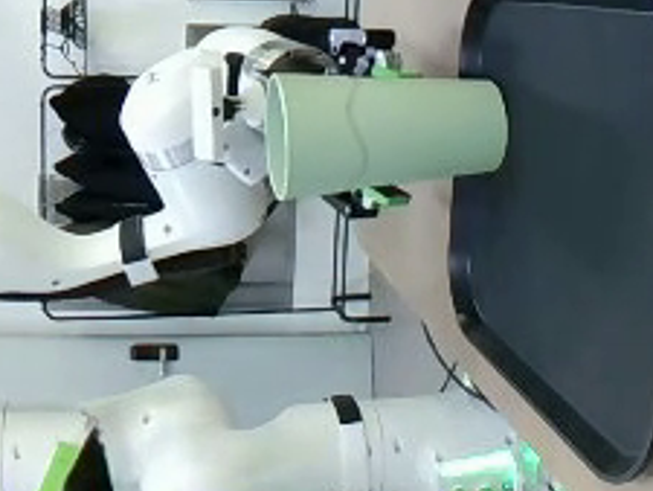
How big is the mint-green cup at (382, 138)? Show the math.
Real size: about 16.5 cm
Edge pixels: (268, 138), (506, 138)
Apparent size = 506 - 268 = 238 px
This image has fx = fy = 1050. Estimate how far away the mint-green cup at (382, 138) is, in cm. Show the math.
Depth = focal length * real size / apparent size = 1050 * 16.5 / 238 = 72.8 cm
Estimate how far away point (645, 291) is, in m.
0.533
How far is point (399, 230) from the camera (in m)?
1.010
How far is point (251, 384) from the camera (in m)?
4.556
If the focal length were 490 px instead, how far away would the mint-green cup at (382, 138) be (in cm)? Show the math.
Depth = focal length * real size / apparent size = 490 * 16.5 / 238 = 34.0 cm
